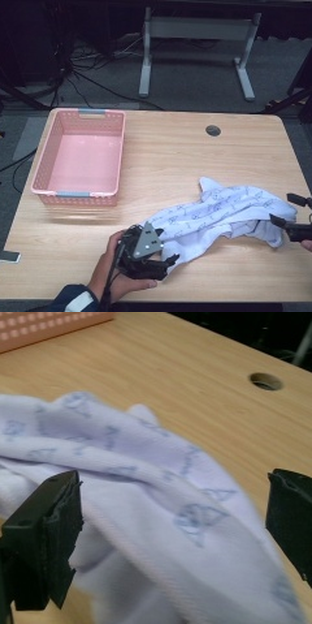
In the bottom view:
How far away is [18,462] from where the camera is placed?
21.3 cm

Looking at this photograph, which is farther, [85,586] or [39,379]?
[39,379]

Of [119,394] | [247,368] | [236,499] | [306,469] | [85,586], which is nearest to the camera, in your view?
[85,586]

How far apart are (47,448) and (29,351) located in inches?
10.47

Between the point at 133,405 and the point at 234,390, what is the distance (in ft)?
0.468

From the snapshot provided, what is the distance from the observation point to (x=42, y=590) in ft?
0.223

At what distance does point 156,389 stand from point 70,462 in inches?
7.72

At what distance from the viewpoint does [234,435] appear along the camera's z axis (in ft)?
1.057

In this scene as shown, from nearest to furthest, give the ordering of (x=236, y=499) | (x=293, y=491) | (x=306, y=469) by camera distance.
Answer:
(x=293, y=491)
(x=236, y=499)
(x=306, y=469)

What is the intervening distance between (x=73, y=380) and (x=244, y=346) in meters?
0.300

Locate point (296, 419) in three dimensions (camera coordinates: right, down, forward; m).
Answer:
(0.175, -0.060, 0.355)

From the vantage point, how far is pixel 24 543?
64 mm

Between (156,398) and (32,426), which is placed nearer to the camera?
(32,426)

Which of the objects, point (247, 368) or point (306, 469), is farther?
point (247, 368)

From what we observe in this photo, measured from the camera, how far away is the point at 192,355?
445mm

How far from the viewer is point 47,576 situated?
6.9 centimetres

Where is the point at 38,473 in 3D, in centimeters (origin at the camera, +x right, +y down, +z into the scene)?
(-8.4, 0.4, 20.2)

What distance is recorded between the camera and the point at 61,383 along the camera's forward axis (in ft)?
1.178

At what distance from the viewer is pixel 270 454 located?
1.008 feet

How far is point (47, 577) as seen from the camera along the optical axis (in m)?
0.069

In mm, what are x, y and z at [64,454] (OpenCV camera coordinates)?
(-69, -10, 212)

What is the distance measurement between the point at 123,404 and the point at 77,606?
22.9 cm
